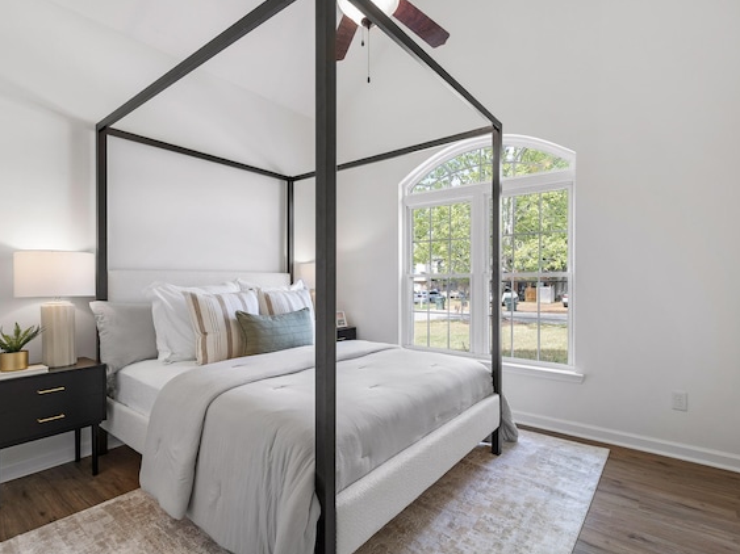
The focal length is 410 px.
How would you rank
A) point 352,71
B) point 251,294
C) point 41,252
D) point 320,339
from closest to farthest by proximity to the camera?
point 320,339 → point 41,252 → point 251,294 → point 352,71

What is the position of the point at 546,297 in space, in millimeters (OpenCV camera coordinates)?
(1457, 167, 3308)

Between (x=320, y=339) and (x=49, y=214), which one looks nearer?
(x=320, y=339)

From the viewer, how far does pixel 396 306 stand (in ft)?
13.4

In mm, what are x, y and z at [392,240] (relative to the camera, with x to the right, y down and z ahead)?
(230, -365, 4099)

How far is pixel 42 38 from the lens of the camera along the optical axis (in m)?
2.62

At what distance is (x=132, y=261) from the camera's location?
3061 millimetres

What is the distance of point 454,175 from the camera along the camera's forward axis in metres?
3.86

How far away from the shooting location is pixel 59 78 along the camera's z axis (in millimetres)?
2682

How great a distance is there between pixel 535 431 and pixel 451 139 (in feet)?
7.43

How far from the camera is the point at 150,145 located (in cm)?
303

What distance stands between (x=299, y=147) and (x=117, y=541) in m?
3.55

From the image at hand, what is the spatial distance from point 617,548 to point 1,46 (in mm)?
4162

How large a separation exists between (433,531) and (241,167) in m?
3.16

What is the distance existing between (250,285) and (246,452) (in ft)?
7.11

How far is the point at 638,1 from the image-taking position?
8.93ft

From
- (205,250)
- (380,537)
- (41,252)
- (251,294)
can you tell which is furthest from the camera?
(205,250)

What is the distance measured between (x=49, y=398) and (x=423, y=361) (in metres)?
2.07

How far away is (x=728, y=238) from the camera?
2424 mm

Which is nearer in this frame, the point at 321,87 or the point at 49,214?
the point at 321,87

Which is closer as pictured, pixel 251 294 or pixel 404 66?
pixel 251 294

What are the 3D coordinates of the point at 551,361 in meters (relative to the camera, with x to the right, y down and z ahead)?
(1.49, 0.69, 3.27)

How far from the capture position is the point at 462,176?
3.80m
